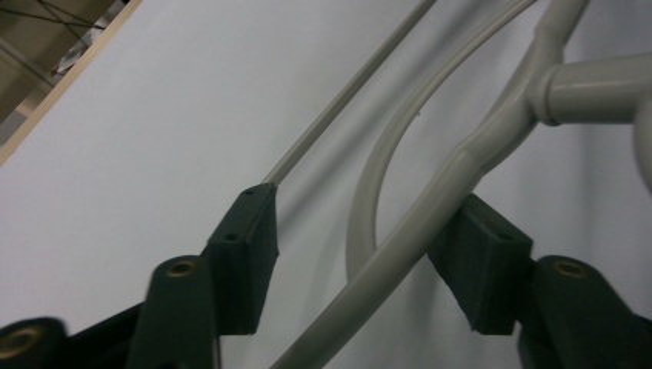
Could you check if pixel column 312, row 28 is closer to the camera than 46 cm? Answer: Yes
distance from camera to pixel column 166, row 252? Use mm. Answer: About 188 mm
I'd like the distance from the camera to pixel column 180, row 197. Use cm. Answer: About 20.7 cm
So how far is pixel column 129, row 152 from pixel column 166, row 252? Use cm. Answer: About 10.7 cm
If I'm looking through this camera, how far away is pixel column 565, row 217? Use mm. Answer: About 128 mm
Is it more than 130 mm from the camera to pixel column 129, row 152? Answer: Yes
